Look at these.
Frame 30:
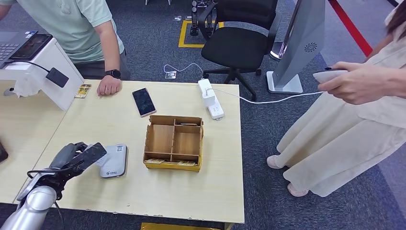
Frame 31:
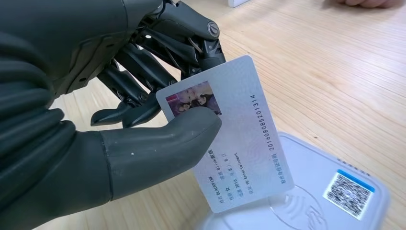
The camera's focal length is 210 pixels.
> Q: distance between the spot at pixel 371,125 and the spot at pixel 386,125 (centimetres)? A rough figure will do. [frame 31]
Approximately 1 centimetre
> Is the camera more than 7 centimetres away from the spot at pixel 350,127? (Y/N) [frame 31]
Y
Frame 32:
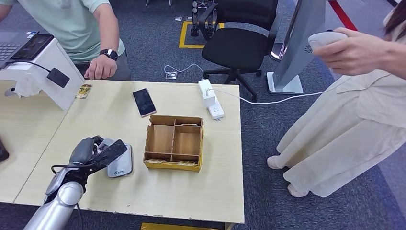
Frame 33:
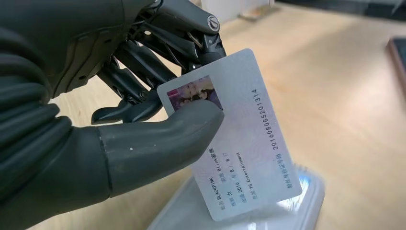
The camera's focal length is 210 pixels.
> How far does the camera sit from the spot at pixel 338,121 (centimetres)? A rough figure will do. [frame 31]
Approximately 18 centimetres
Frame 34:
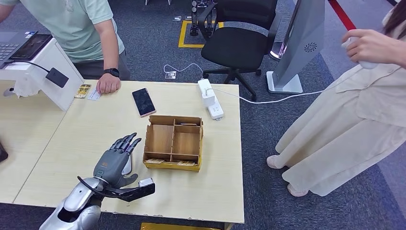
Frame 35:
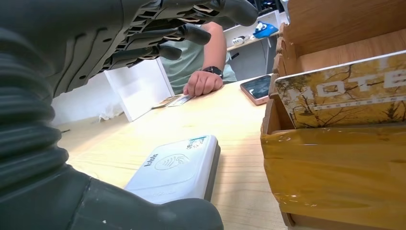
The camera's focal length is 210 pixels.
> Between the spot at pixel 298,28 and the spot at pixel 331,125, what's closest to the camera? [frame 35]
The spot at pixel 331,125
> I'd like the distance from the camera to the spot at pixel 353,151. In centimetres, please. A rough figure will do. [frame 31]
Approximately 16 centimetres
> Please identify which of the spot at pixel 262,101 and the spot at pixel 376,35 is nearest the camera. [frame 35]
The spot at pixel 376,35
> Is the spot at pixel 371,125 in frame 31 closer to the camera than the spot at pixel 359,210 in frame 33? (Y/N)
N
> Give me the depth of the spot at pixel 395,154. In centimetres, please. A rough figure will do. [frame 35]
Approximately 8 centimetres
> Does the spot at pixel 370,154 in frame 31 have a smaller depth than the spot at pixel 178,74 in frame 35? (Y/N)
Y
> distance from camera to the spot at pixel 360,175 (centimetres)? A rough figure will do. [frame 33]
Approximately 15 centimetres
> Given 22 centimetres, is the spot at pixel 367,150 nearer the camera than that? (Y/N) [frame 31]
Y
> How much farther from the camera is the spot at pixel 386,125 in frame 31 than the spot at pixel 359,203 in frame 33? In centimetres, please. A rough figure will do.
3 centimetres
